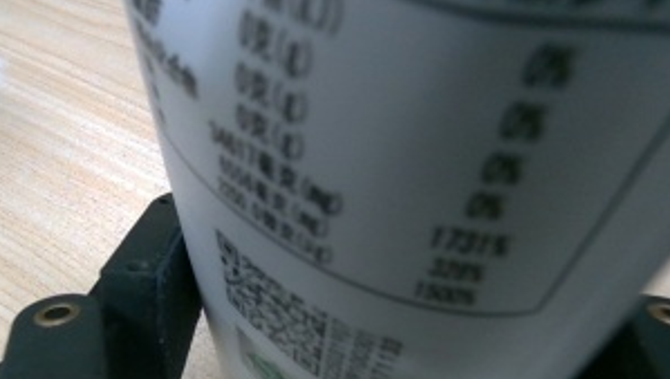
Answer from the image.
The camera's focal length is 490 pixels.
Question: How much distance separates the camera from the spot at pixel (97,173)? A rough figure will do.
Answer: 156 millimeters

Question: Can you measure the spot at pixel (1,66) to the spot at pixel (23,200)? A rough figure will do.
Answer: 77 millimeters

Question: Need depth of the spot at pixel (184,270) from the camera. A rough figure will do.
Answer: 79 millimeters

Question: For the log: distance between the spot at pixel (97,173) and the spot at pixel (153,187)? A rough figure will do.
Answer: 20 millimeters

Question: Would you say the spot at pixel (126,366) or the spot at pixel (153,187) is farther from the camera?
Answer: the spot at pixel (153,187)

Question: Distance of the spot at pixel (126,366) relative to the spot at pixel (70,243)? A rough figure will do.
Answer: 82 millimeters

